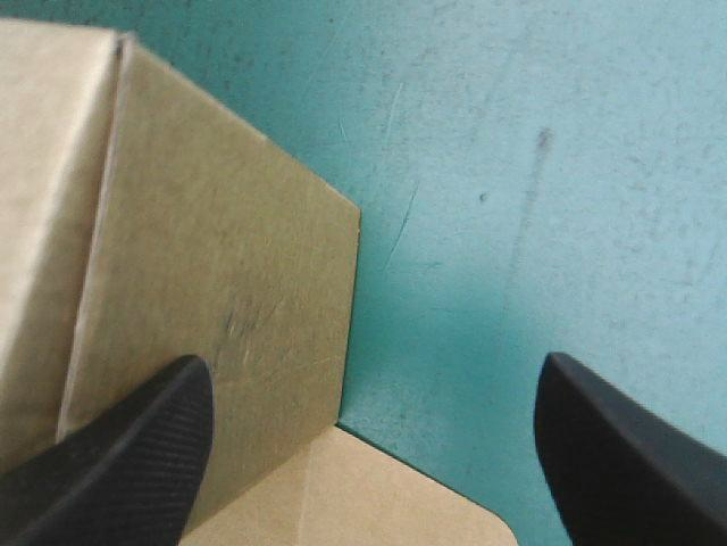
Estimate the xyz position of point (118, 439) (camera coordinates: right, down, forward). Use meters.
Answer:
(-0.037, 0.029, 0.085)

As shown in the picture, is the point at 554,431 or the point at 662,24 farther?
the point at 662,24

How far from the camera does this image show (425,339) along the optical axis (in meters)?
0.264

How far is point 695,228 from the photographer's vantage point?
0.246 meters

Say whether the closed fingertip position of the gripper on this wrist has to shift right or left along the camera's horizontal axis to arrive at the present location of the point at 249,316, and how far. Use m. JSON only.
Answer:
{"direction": "left", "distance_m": 0.032}

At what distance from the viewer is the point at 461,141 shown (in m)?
0.267

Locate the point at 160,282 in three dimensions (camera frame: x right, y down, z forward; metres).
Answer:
(-0.040, 0.007, 0.111)

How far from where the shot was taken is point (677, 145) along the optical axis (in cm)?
24.9

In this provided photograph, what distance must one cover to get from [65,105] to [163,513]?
70 mm

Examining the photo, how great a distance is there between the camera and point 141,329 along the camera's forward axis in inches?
4.22

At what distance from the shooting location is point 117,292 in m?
0.100

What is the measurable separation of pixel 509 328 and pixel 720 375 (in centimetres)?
8.8

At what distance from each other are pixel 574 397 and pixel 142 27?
0.956ft

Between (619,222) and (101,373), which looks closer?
(101,373)

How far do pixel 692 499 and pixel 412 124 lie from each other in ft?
0.732

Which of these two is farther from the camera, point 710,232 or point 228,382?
point 710,232

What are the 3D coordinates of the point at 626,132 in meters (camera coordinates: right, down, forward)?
(0.118, -0.051, 0.253)

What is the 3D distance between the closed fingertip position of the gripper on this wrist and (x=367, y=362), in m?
0.148

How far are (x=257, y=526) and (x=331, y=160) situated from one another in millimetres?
179

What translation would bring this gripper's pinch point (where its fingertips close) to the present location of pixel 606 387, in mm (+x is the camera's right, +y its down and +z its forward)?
(43, -7, -20)

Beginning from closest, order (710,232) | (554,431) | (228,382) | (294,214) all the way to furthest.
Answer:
(554,431) < (228,382) < (294,214) < (710,232)

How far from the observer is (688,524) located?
6.8 centimetres

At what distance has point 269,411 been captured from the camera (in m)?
0.179

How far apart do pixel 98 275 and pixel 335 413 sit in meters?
0.188

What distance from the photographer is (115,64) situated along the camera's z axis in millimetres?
93

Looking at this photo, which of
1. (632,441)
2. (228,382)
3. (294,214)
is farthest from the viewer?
(294,214)

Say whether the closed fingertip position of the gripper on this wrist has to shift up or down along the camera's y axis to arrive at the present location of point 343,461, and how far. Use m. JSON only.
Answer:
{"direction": "down", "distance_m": 0.069}
